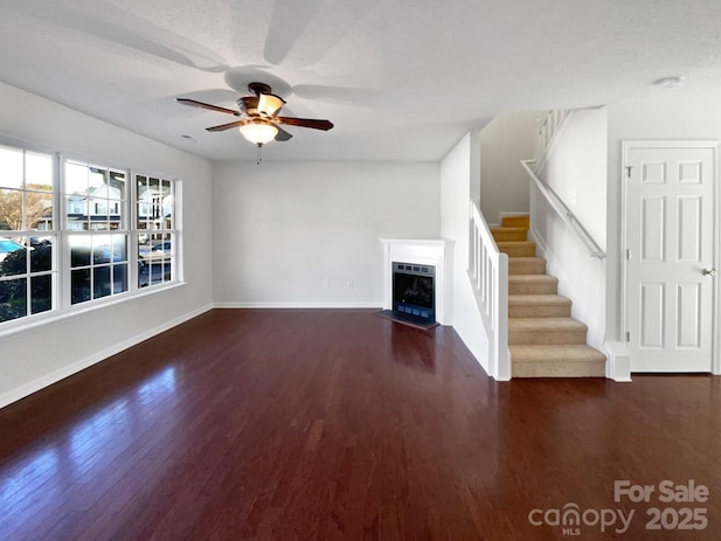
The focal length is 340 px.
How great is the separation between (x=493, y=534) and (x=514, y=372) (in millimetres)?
1873

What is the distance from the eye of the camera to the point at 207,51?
226 centimetres

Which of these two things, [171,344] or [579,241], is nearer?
[579,241]

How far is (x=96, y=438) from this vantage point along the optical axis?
227 cm

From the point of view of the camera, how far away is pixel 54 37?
2135 mm

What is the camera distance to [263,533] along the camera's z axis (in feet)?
5.04

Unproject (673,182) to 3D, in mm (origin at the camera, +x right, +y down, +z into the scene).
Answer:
(2936, -821, 3218)

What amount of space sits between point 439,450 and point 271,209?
493cm

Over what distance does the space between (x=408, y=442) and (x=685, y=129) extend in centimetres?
378

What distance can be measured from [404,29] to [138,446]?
3.02 m

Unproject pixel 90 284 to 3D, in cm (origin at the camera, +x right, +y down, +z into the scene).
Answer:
(-287, 15, 367)

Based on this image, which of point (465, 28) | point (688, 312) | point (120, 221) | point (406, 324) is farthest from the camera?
point (406, 324)

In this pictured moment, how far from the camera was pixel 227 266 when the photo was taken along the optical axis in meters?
6.11

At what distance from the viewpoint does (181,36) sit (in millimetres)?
2088

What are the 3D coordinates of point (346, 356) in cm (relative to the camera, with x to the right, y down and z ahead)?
(-15, 94, 376)

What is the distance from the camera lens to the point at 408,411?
259cm

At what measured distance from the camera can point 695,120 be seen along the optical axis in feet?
10.5

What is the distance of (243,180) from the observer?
601 cm

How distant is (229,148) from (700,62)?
5.03 m

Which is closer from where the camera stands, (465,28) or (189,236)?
(465,28)

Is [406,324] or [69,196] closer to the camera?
[69,196]

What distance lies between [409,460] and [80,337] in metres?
3.39

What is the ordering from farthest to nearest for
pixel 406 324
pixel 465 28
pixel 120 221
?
pixel 406 324
pixel 120 221
pixel 465 28
